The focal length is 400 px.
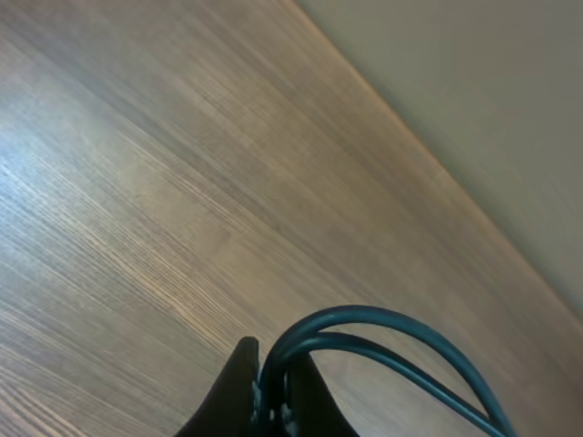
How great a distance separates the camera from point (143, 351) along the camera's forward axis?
0.36 metres

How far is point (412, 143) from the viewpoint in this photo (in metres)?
0.55

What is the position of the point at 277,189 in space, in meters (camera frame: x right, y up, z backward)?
(-0.016, 0.032, -0.448)

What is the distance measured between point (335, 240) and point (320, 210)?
0.134 feet

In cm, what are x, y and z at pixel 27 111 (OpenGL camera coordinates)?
(-23.9, 9.7, -34.4)

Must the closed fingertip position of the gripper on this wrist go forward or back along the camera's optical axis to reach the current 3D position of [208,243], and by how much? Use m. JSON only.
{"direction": "forward", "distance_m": 0.308}

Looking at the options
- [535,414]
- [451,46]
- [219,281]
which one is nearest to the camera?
[219,281]

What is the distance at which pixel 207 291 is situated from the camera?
1.298 feet

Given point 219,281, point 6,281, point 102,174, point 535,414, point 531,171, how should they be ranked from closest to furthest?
1. point 6,281
2. point 102,174
3. point 219,281
4. point 531,171
5. point 535,414

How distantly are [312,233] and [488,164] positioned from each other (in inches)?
10.56

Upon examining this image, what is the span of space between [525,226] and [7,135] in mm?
650

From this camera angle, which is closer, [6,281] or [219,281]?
[6,281]

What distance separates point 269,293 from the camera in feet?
1.40

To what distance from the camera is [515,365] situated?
585 mm

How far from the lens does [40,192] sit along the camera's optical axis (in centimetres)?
34.0

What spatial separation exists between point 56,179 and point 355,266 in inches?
13.11

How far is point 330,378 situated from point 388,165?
0.902 ft

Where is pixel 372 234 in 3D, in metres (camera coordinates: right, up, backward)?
(0.100, -0.021, -0.499)

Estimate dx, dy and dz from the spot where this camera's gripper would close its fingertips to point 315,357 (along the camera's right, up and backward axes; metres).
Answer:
(0.031, -0.121, -0.345)

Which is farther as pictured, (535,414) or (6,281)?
(535,414)

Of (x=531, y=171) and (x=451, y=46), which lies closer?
(x=451, y=46)

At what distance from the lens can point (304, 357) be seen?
8.2 cm

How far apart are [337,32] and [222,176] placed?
9.80 inches

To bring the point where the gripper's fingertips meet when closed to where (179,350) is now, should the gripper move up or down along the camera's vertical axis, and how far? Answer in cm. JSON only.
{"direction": "down", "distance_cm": 9.3}

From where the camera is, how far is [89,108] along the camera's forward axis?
36.8cm

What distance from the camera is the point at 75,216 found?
1.150 ft

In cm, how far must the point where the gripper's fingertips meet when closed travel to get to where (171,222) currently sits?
31.7
